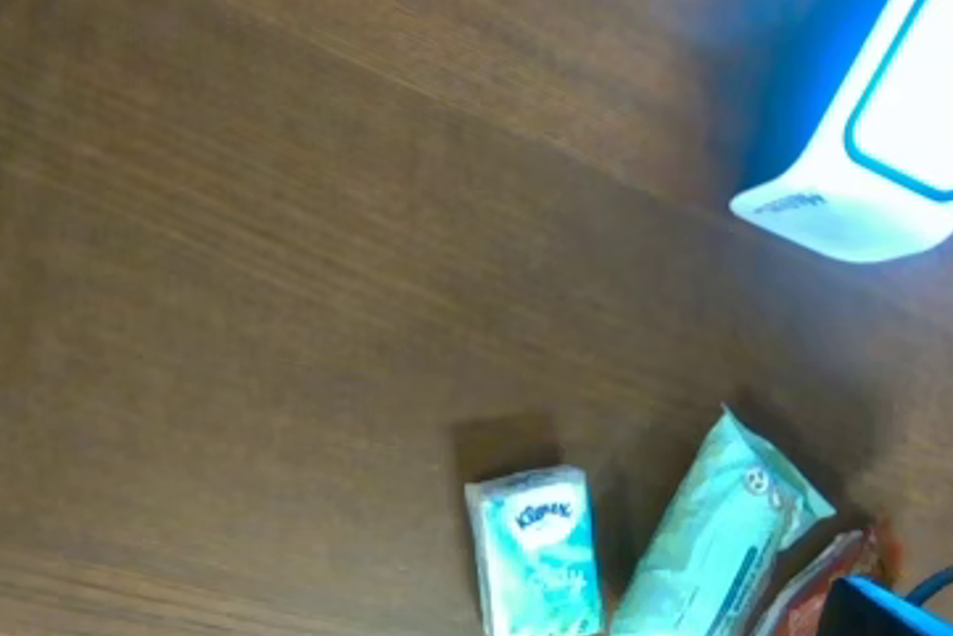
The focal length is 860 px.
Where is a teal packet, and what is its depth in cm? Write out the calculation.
Position in the image: (745, 508)
Edges: (658, 527), (757, 597)
Apparent size = √((757 − 658)² + (597 − 527)²) = 121 px
Physical size ≈ 5.4 cm
Distance from the camera = focal length × physical size / apparent size = 860 × 5.4 / 121 = 38.4 cm
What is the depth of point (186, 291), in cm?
37.1
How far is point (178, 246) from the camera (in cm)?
36.9
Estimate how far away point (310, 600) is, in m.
0.389
